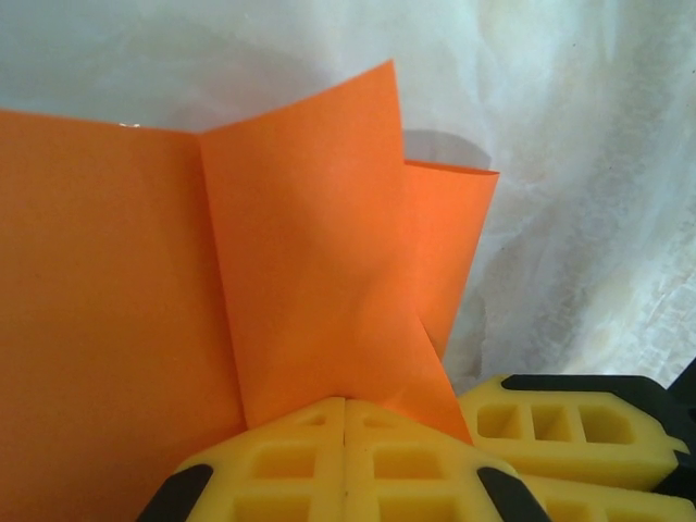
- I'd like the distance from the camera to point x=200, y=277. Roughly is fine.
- Estimated at 0.07 m.
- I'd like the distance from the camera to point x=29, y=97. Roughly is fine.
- Estimated at 0.04 m.
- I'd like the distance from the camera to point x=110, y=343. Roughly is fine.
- Estimated at 0.06 m.
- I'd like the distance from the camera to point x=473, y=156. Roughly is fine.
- Estimated at 0.09 m.
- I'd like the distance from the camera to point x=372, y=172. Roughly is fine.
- Estimated at 0.07 m.
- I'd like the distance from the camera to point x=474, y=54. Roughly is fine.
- Estimated at 0.08 m.
